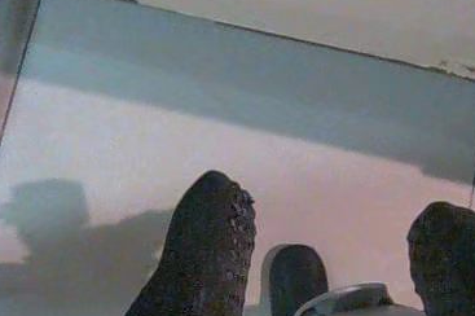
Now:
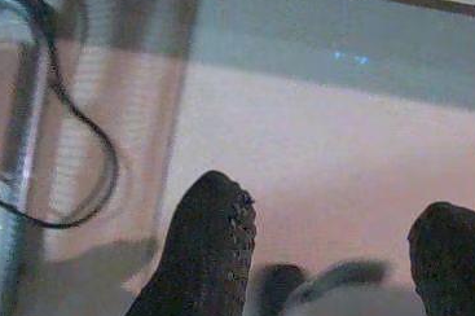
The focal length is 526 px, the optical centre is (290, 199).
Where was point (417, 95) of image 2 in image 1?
[248, 122]
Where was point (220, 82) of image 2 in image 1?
[52, 99]
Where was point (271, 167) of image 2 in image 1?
[96, 187]
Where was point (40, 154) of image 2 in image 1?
out of view
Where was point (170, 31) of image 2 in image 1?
[5, 47]
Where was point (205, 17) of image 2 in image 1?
[41, 35]
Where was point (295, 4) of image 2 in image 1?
[130, 26]
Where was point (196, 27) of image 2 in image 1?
[31, 44]
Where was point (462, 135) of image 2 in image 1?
[291, 164]
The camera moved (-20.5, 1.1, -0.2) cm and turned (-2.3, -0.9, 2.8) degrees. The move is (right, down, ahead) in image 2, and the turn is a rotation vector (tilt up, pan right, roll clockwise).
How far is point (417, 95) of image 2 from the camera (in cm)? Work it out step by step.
Same point in image 1: (248, 122)
Lens distortion: small
With the camera's turn undone = (248, 122) rotated by (2.3, 0.9, -2.8) degrees = (252, 102)
Shift in x = 252 - 417 = -165 px
Pixels from centre = 252 - 290 = -38 px
Depth = (focal length * move right - pixels from centre * move ahead) / shift = (526 * (-20.5) - (-38) * (-0.2)) / (-165) = (-10783 - 7.6) / (-165) = -10790.6 / (-165) = 65.4 cm
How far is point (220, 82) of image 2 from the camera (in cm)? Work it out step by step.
Same point in image 1: (52, 99)
Lens distortion: small
With the camera's turn undone = (52, 99) rotated by (2.3, 0.9, -2.8) degrees = (55, 89)
Shift in x = 55 - 220 = -165 px
Pixels from centre = 55 - 290 = -235 px
Depth = (focal length * move right - pixels from centre * move ahead) / shift = (526 * (-20.5) - (-235) * (-0.2)) / (-165) = (-10783 - 47) / (-165) = -10830 / (-165) = 65.6 cm
